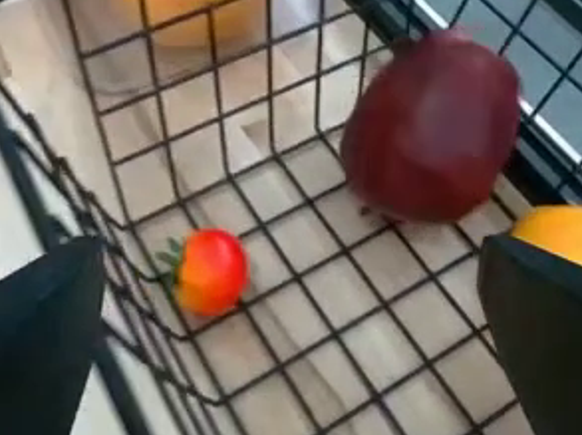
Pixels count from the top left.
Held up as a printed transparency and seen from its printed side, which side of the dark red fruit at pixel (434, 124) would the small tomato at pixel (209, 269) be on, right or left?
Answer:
left
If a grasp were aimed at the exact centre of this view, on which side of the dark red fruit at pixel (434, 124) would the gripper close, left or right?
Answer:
left
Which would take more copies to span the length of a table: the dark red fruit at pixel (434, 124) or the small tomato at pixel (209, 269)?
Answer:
the small tomato
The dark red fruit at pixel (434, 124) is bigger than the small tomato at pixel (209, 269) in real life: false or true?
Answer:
true
